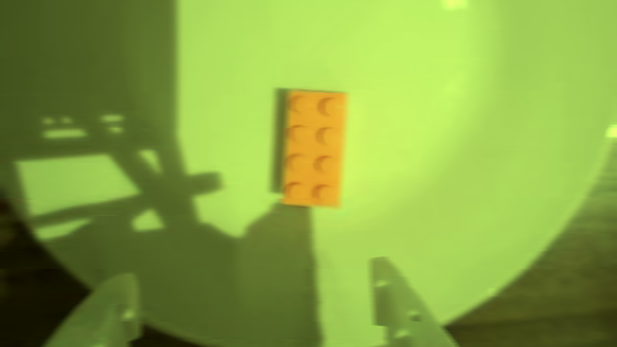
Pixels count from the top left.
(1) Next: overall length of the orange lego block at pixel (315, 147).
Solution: roughly 3.6 cm
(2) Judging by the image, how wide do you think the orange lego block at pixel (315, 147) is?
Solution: roughly 1.9 cm
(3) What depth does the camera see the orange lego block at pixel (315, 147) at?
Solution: roughly 12.2 cm
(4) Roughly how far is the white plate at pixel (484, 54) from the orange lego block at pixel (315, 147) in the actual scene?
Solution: roughly 6.3 cm
